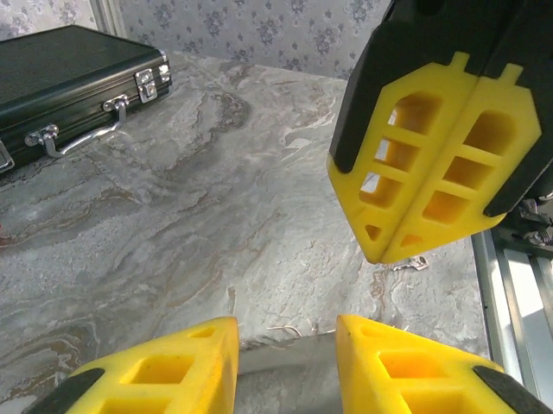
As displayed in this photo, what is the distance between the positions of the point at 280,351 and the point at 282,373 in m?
0.015

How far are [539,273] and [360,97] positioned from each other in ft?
1.061

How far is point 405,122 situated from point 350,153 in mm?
18

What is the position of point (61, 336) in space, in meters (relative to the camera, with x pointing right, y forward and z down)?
(-0.155, 0.237, 0.092)

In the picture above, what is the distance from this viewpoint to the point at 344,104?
0.091 meters

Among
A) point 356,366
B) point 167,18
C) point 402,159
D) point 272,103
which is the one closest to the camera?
point 356,366

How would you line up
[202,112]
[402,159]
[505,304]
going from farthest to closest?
[202,112], [505,304], [402,159]

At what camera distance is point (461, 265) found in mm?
306

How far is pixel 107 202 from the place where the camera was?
1.109 ft

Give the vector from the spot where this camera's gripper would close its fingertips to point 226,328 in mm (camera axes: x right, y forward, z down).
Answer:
(-14, -12, -6)

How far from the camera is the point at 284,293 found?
274mm

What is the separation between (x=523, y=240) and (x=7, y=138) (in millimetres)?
516

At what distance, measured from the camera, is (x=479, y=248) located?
0.324m

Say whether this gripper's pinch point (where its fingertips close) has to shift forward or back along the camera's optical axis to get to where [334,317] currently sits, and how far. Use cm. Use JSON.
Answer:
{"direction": "forward", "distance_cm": 16.8}

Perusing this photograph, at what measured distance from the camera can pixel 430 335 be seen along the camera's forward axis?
0.255 metres

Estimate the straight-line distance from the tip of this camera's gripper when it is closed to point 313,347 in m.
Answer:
0.166

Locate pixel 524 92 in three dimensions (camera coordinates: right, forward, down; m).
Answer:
(0.055, 0.075, -0.026)

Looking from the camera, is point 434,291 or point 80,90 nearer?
point 434,291

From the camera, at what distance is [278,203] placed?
1.156 ft

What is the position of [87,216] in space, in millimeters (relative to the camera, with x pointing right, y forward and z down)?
(-184, 322, 9)

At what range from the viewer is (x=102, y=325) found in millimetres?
245

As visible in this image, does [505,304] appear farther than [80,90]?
No

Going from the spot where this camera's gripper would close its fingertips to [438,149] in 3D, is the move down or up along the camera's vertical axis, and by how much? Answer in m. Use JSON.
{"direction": "up", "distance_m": 0.050}

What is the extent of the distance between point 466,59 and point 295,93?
0.490 meters

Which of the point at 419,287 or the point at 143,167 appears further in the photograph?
the point at 143,167

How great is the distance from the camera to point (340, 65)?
667 mm

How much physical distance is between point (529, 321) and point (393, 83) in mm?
284
